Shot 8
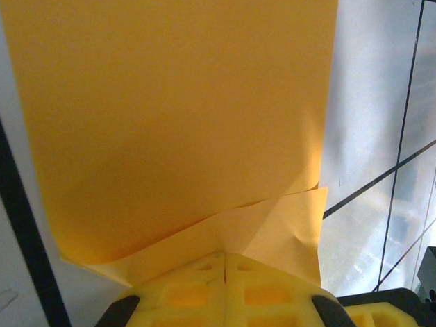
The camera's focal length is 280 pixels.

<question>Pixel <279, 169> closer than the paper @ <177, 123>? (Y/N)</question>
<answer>N</answer>
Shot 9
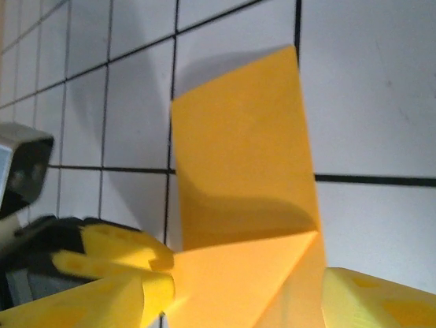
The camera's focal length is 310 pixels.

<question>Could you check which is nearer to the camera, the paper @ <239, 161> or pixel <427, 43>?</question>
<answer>pixel <427, 43></answer>
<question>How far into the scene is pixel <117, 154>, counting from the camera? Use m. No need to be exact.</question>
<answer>~0.27 meters</answer>
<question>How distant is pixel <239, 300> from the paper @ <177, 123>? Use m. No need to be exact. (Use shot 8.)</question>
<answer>~0.05 meters</answer>
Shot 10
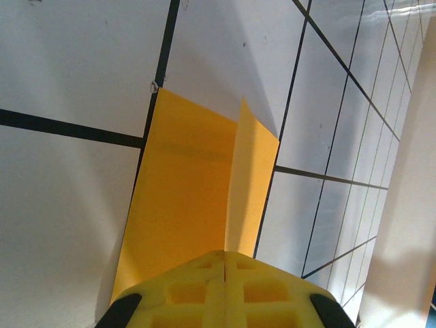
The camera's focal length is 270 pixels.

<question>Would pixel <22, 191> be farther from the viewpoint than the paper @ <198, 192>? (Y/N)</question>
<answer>N</answer>
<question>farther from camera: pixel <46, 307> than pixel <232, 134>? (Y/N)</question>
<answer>N</answer>
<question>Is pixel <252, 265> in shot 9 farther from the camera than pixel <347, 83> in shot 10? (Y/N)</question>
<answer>N</answer>
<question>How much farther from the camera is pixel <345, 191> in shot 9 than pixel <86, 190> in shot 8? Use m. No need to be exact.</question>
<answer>0.08 meters</answer>
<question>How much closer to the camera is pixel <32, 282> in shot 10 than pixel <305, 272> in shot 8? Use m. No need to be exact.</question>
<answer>0.05 meters</answer>
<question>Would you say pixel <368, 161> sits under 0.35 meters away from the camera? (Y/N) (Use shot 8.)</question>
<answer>Y</answer>
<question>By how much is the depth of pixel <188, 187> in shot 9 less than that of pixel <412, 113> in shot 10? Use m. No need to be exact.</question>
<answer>0.38 meters</answer>
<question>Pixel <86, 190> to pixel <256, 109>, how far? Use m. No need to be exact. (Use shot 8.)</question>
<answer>~0.06 meters</answer>
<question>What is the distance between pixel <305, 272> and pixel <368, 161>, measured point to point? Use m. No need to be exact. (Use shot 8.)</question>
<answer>~0.07 meters</answer>
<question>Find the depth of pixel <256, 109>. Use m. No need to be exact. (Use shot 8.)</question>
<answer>~0.09 meters</answer>
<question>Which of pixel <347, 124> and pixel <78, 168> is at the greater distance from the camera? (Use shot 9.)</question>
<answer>pixel <78, 168></answer>
